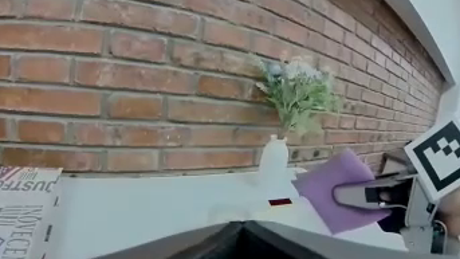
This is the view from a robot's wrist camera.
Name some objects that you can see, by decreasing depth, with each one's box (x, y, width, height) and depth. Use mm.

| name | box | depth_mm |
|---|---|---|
| white vase | [259, 136, 29, 45] | 438 |
| flower bouquet | [256, 56, 85, 81] | 429 |

